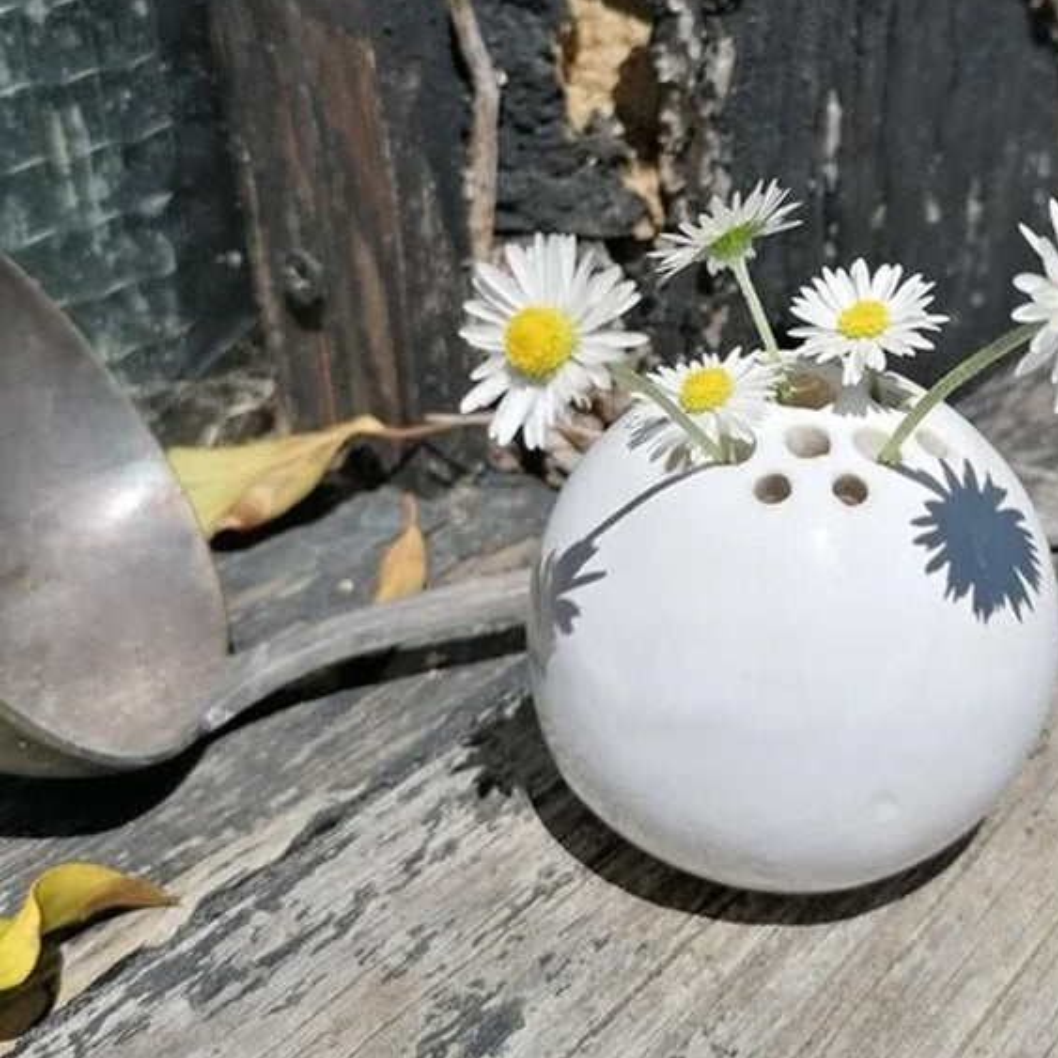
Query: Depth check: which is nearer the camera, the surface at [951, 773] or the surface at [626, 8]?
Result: the surface at [951, 773]
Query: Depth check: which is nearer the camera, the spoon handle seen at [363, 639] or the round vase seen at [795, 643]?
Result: the round vase
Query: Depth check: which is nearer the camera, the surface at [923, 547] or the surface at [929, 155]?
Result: the surface at [923, 547]
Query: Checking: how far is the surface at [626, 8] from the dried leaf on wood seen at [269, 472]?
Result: 11 centimetres
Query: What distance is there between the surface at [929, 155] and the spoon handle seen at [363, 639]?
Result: 16 centimetres
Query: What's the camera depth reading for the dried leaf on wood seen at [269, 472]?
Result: 50 centimetres
